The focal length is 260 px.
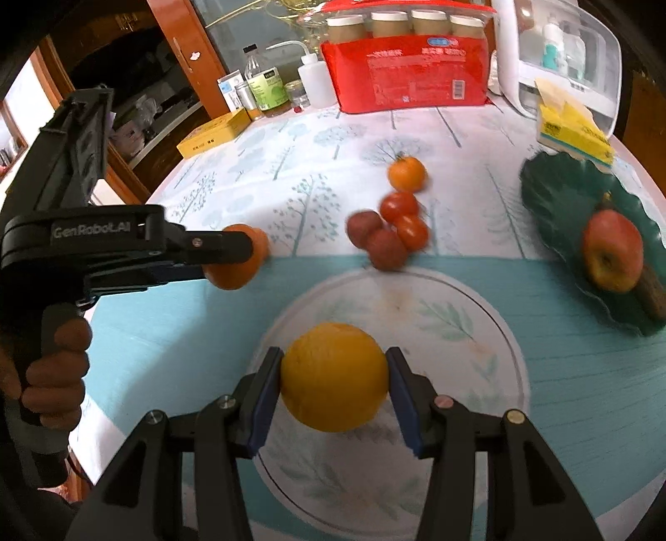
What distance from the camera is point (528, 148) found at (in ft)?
0.785

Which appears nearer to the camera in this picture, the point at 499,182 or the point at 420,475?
the point at 420,475

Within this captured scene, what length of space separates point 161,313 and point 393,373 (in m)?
0.267

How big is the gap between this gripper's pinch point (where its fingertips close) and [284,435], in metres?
0.078

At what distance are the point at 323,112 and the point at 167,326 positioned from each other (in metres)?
0.462

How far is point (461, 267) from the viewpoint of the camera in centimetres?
18.3

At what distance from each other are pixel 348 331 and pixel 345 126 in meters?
0.375

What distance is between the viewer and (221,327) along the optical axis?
212 millimetres

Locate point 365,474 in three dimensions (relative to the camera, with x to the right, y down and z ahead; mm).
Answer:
(20, 117, 127)

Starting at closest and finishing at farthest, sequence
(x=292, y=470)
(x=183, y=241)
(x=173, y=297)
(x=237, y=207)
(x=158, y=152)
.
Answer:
(x=183, y=241) < (x=292, y=470) < (x=173, y=297) < (x=237, y=207) < (x=158, y=152)

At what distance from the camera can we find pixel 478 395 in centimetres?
13.3

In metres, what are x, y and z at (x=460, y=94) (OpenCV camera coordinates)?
(0.222, -0.337, 0.308)

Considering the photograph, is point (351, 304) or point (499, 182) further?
point (499, 182)

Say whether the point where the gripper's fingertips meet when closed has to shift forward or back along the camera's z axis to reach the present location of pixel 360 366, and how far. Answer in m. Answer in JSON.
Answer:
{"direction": "back", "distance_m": 0.031}

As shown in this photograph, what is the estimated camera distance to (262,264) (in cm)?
23.7

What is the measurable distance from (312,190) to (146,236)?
0.752ft

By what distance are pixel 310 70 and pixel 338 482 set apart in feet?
1.986

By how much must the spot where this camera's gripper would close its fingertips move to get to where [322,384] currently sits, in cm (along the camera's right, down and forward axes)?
(-0.6, 0.2, -3.4)

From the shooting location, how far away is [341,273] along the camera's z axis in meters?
0.209

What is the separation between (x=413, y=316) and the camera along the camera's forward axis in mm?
174

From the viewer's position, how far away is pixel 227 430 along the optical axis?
65 millimetres

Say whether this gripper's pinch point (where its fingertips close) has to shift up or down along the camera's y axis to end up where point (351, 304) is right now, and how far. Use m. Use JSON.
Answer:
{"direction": "up", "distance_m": 0.023}

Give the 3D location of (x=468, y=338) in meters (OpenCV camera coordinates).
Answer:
(0.092, 0.036, 0.154)

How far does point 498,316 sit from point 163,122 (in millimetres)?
1804

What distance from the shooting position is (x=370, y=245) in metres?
0.187

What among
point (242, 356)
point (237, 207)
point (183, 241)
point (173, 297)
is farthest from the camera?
point (237, 207)

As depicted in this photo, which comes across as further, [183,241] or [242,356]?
[242,356]
